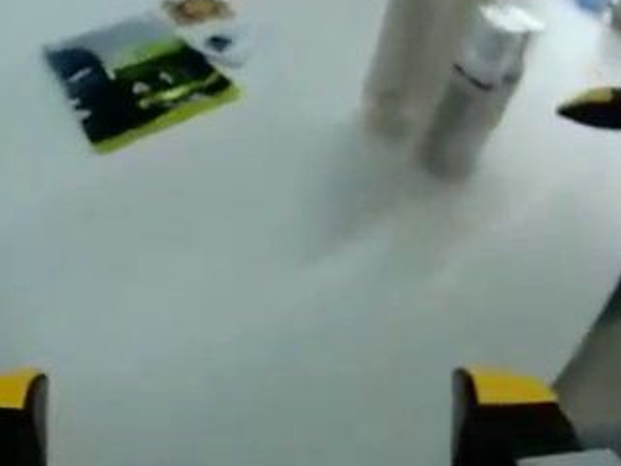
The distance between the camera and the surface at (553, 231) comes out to 29 cm.
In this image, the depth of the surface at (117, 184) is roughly 23 cm.
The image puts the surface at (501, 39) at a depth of 21 cm.
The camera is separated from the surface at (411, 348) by 22 cm.
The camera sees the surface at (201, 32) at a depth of 34 cm.
